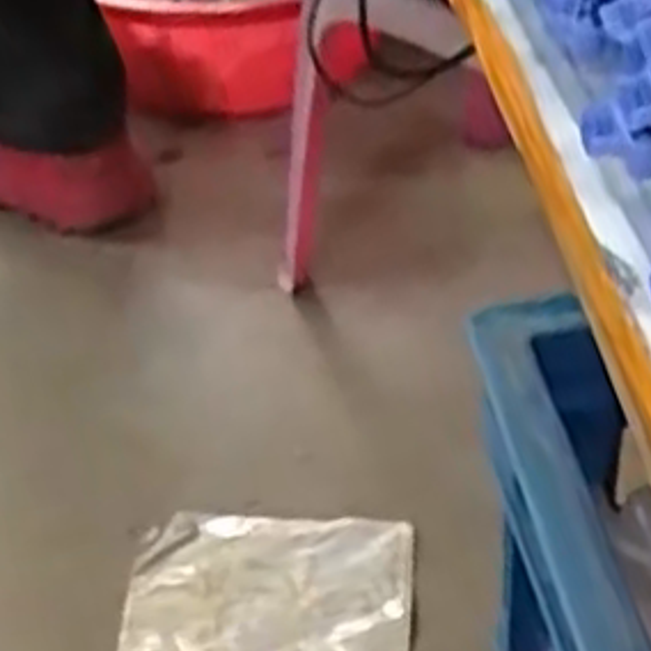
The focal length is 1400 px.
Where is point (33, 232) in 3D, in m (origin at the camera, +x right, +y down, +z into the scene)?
(-0.275, -0.087, 1.313)

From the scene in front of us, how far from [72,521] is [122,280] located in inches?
11.83

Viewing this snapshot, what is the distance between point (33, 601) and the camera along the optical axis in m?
0.97

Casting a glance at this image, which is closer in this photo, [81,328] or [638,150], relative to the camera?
[638,150]

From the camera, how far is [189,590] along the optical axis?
3.170 feet

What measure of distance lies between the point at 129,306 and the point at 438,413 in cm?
29.9

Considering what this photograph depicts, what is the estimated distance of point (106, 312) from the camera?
1244mm

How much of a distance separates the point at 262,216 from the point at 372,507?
35.5 cm

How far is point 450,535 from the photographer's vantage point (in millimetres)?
1049

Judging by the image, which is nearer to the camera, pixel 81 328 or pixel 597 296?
pixel 597 296

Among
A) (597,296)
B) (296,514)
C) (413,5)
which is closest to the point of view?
(597,296)

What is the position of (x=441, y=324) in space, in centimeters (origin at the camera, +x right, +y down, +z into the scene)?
(9.8, -0.1, 118.8)

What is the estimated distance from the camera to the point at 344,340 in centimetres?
120.6

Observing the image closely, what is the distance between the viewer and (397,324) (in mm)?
1200

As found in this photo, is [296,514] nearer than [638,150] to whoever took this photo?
No

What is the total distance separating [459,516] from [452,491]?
27 millimetres

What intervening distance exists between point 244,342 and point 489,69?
2.119 feet

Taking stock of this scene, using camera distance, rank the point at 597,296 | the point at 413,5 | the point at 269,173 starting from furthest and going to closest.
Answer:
the point at 269,173 > the point at 413,5 > the point at 597,296

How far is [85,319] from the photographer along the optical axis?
48.49 inches

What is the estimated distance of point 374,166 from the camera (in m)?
1.32

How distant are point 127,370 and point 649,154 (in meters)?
0.79

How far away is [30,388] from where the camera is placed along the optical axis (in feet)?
3.87

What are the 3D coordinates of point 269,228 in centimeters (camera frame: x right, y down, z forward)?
(-5.3, -9.1, 130.9)
